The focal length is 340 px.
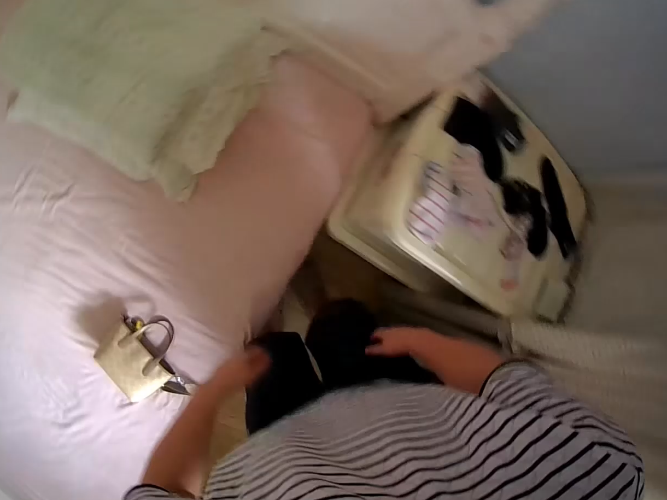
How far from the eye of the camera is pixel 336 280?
127.8 centimetres

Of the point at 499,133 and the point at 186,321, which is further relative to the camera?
the point at 186,321

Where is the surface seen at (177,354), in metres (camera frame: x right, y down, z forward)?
(-0.396, 0.275, 0.771)

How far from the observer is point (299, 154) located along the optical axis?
0.835 metres

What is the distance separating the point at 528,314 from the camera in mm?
679

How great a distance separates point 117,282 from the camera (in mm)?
737

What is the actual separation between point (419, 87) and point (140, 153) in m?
0.661

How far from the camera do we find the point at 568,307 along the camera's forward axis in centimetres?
69.7

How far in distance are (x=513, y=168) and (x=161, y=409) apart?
3.560ft

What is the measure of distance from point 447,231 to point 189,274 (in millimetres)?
613

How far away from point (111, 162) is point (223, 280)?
423mm

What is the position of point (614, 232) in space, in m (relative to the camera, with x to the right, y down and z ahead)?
(0.815, -0.034, 0.713)

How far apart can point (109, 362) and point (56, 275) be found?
0.291 meters

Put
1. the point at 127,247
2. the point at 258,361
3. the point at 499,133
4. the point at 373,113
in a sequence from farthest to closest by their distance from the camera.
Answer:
the point at 373,113
the point at 127,247
the point at 499,133
the point at 258,361

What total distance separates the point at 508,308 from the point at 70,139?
3.756 feet

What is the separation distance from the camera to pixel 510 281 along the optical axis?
26.27 inches

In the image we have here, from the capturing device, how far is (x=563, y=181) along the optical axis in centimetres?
71.3

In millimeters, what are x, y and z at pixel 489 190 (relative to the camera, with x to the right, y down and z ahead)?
(328, -118, 639)

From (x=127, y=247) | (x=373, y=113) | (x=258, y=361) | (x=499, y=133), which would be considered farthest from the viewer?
(x=373, y=113)

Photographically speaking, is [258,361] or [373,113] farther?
[373,113]

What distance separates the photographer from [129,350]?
0.691 m

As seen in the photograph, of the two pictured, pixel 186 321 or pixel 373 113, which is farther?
pixel 373 113

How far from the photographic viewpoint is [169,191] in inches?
29.75
